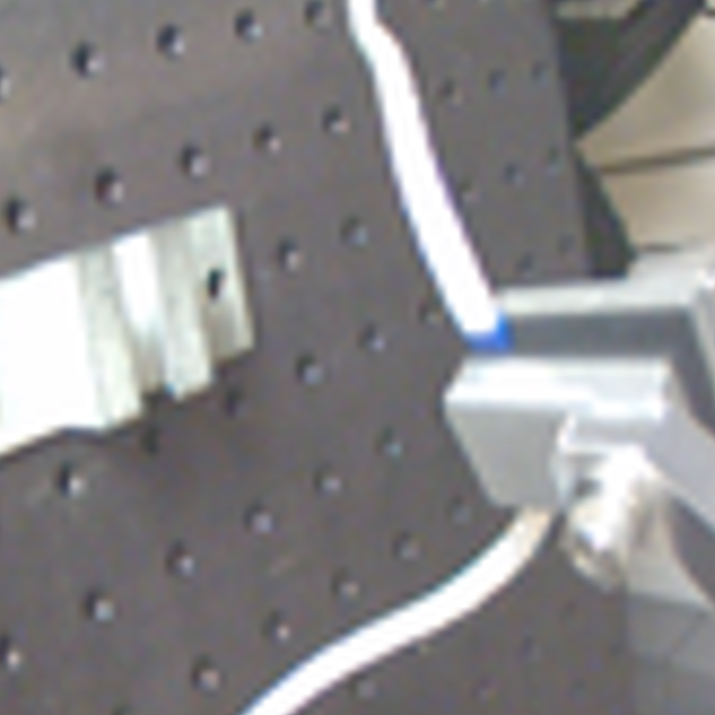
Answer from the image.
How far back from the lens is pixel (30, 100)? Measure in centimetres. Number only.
20.7
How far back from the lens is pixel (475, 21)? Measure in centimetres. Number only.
30.4
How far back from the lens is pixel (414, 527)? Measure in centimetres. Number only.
28.3
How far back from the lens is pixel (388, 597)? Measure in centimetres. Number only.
27.7
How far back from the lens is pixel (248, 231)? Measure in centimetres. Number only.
24.7
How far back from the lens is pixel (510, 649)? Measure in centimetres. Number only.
31.3
